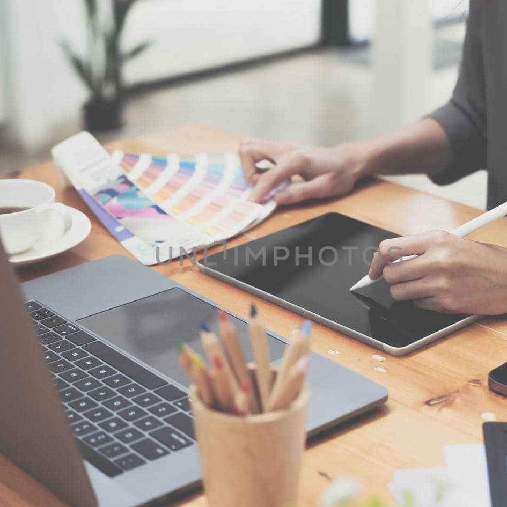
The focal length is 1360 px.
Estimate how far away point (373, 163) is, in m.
1.322
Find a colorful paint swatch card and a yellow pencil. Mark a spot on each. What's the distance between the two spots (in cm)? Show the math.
Colorful paint swatch card: pixel (161, 197), depth ≈ 125.5 cm
Yellow pencil: pixel (260, 357), depth ≈ 74.4 cm
Difference in the image plane ≈ 14.6 cm
Depth difference = 125.5 - 74.4 = 51.1 cm
Straight-line distance = sqrt(difference in the image plane^2 + depth difference^2) = sqrt(14.6^2 + 51.1^2) = 53.1 cm
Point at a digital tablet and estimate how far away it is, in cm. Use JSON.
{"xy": [327, 282], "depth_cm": 108.3}
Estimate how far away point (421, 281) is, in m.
1.030
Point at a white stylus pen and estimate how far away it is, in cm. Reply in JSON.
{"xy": [464, 230], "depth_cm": 108.0}
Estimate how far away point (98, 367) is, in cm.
95.5
